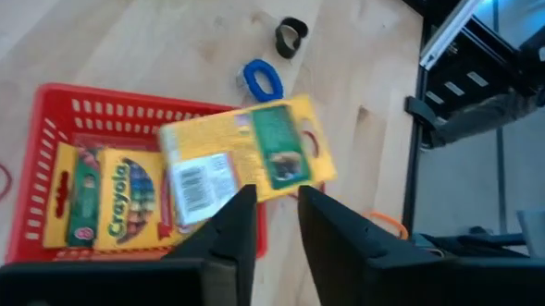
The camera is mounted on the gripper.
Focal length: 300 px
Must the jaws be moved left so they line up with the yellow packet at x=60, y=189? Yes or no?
Yes.
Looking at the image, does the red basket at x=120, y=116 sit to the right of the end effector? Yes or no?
No.
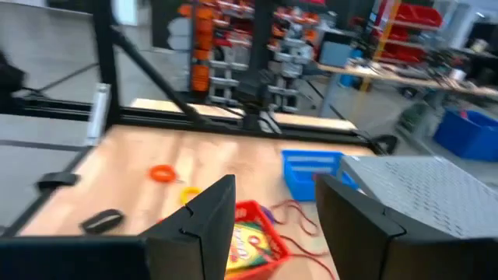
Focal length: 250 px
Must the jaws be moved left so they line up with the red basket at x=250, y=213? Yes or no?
Yes.
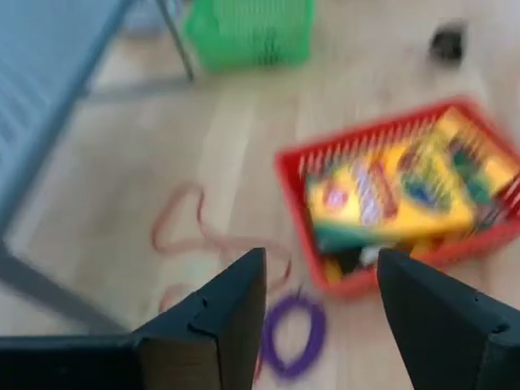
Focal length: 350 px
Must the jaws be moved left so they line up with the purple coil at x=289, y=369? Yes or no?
Yes.
